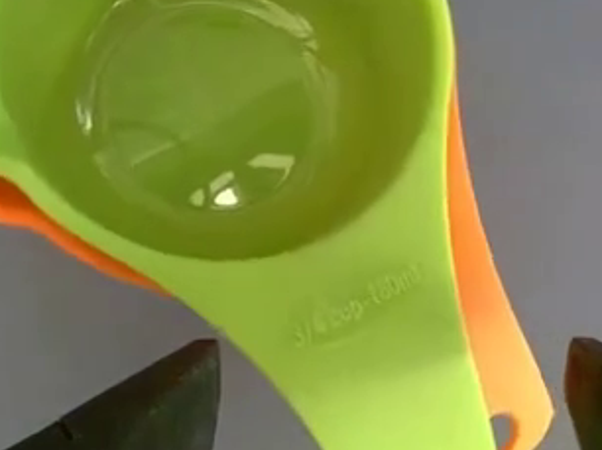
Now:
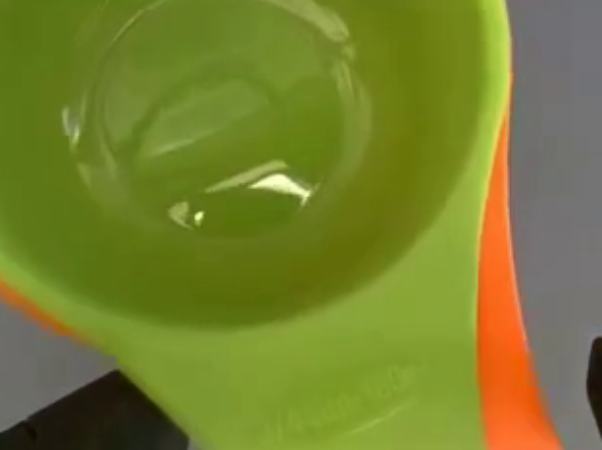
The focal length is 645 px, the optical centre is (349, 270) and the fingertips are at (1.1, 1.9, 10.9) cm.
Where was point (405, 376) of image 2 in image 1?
[399, 280]
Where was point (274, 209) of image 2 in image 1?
[261, 183]
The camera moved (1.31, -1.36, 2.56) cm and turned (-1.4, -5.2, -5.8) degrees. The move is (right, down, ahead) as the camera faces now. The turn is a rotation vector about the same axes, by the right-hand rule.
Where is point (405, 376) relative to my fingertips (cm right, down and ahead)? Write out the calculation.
In image 1: (399, 280)
Lens distortion: small
With the camera's turn undone = (399, 280) rotated by (1.4, 5.2, 5.8) degrees = (458, 272)
Parallax in y = 272 - 376 = -104 px
Pixels from centre = 272 - 270 = 2 px
Depth = (focal length * move down - pixels from centre * move ahead) / parallax = (645 * (-1.36) - 2 * 2.56) / (-104) = (-877.2 - 5.12) / (-104) = -882.32 / (-104) = 8.5 cm
Right of the camera = (x - centre x) * depth / focal length = (405 - 349) * 8.5 / 645 = 0.7 cm
Down from the camera = (y - centre y) * depth / focal length = (376 - 270) * 8.5 / 645 = 1.4 cm
Offset = (right, down, depth) - fingertips = (0.7, 1.4, 8.5) - (1.1, 1.9, 10.9) = (-0.4, -0.5, -2.4) cm
If I closed now, would that point be between the fingertips? maybe
